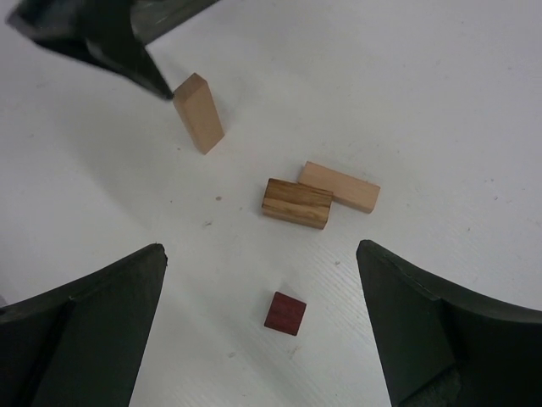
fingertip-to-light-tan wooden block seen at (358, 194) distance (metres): 0.19
